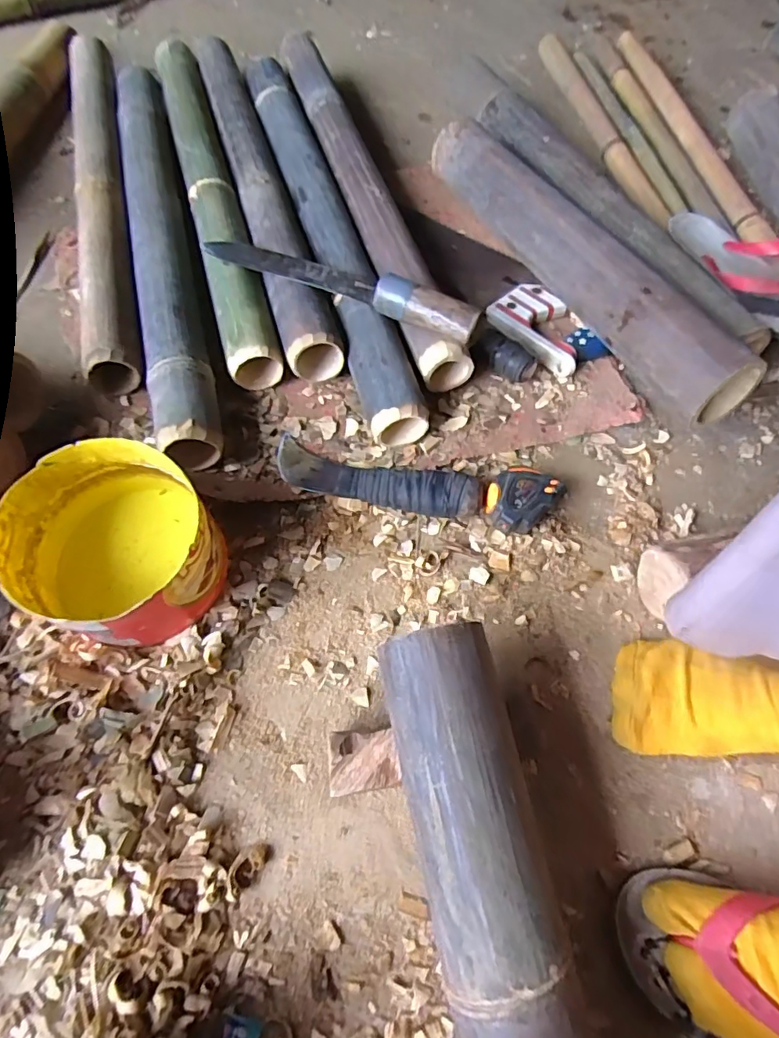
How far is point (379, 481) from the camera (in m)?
0.50
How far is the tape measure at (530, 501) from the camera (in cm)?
52.0
